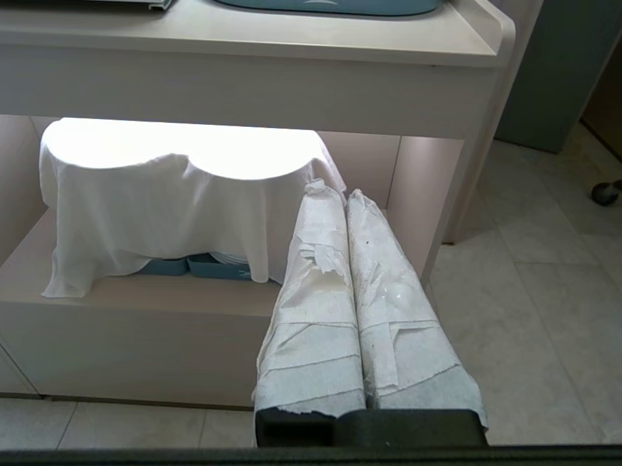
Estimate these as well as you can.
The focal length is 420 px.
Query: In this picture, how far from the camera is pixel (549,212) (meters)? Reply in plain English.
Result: Looks like 1.72 m.
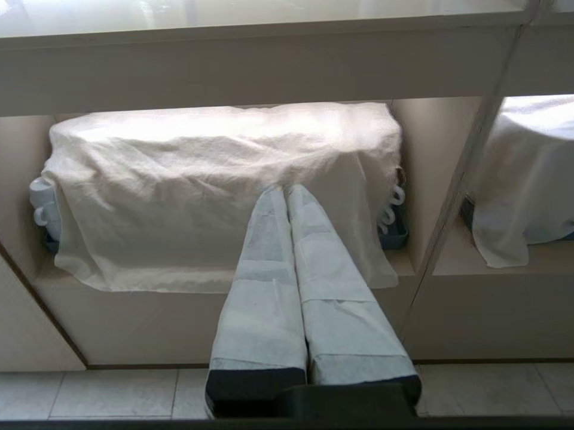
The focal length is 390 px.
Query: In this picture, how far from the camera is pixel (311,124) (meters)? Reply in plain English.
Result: Looks like 0.85 m.
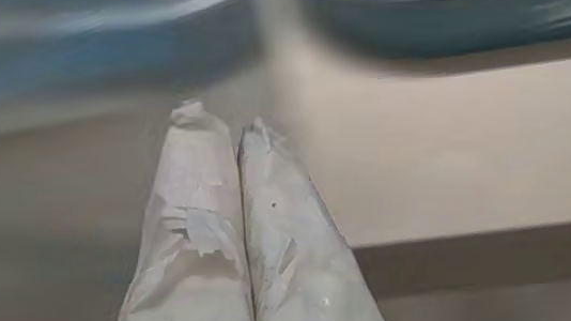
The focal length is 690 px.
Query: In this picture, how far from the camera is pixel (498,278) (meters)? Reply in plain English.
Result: Looks like 0.47 m.
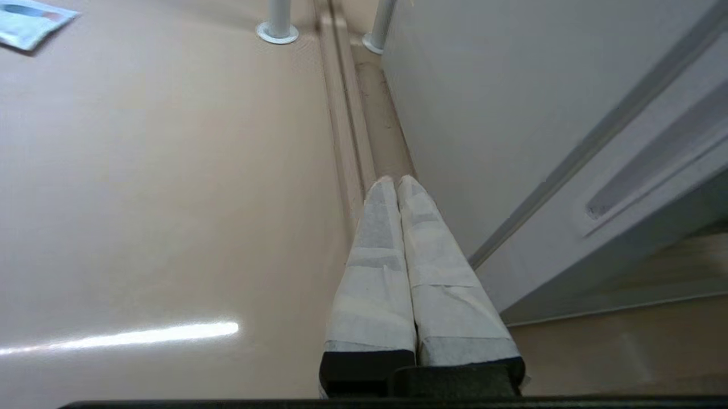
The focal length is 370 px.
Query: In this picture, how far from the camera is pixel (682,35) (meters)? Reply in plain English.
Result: Looks like 0.15 m.
